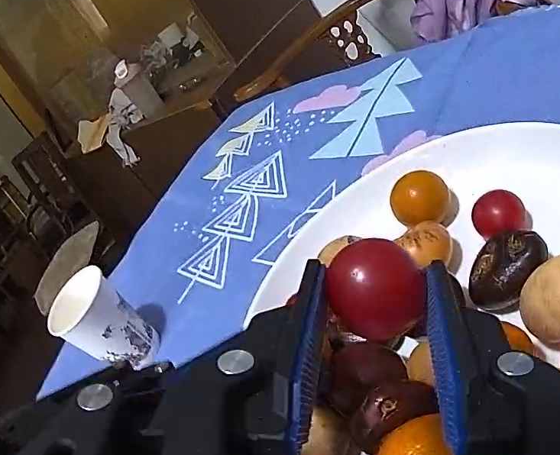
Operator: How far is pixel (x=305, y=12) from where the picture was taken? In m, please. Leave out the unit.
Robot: 1.352
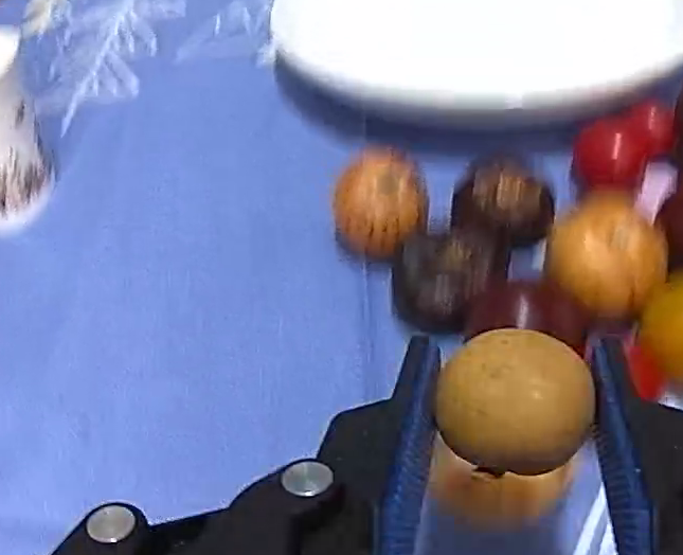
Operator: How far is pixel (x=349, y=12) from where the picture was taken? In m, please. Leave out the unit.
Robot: 0.387
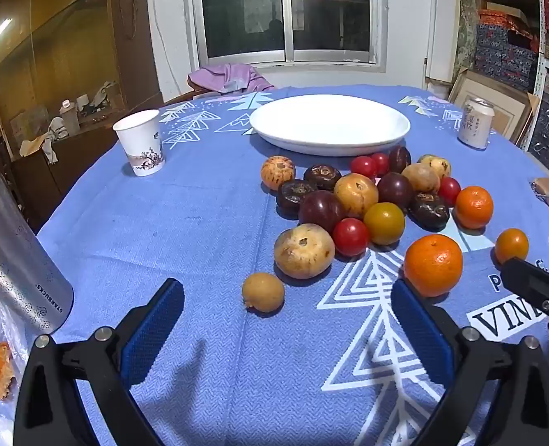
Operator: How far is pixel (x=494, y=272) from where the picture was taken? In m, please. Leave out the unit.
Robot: 0.163
